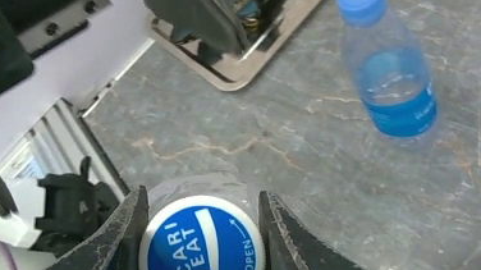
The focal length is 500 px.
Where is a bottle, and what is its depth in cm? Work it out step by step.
Location: (385, 60)
Opposite edges: (352, 77), (421, 50)
Size in pixels = √((421 - 352)² + (77 - 50)²) = 74 px
Physical size ≈ 5.9 cm
Depth = focal length × physical size / size in pixels = 500 × 5.9 / 74 = 39.9 cm
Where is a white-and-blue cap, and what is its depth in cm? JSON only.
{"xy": [200, 247], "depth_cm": 11.5}
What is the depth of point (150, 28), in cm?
80.4
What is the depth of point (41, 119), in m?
0.84
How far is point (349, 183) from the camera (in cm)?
53.5
